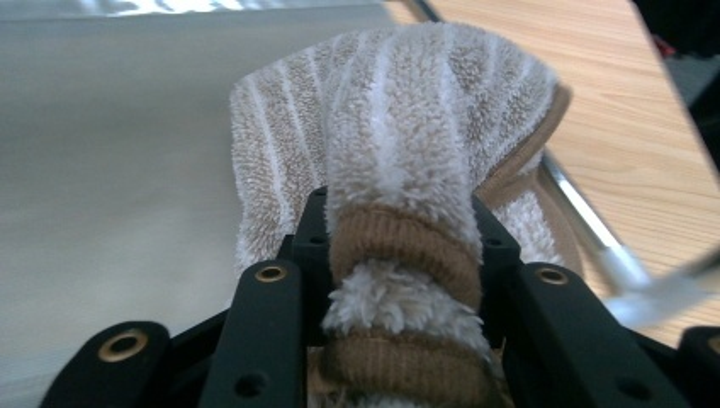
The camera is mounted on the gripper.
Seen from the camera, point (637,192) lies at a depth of 0.169 m.
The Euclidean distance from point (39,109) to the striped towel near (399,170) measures 0.190 m.
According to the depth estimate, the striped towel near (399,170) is 0.078 m from the camera.
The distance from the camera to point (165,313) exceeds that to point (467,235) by 0.046 m.
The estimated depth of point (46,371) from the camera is 0.106 m.
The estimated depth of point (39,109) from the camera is 0.174 m.
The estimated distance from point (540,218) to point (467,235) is 0.067 m.
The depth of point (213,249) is 0.135 m.
